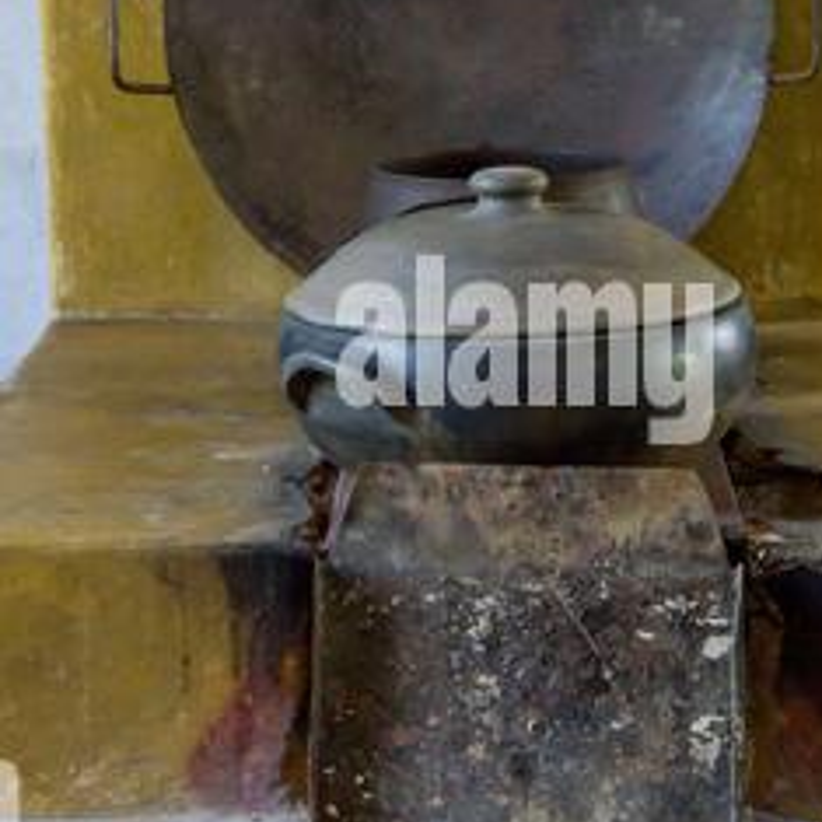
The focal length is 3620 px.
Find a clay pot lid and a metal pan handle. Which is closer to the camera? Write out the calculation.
Clay pot lid: pixel (512, 260), depth ≈ 244.6 cm
Metal pan handle: pixel (813, 8), depth ≈ 303.7 cm
Comparison: 244.6 < 303.7
Closer: clay pot lid
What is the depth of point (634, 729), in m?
2.421
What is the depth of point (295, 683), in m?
2.479
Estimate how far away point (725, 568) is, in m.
2.419
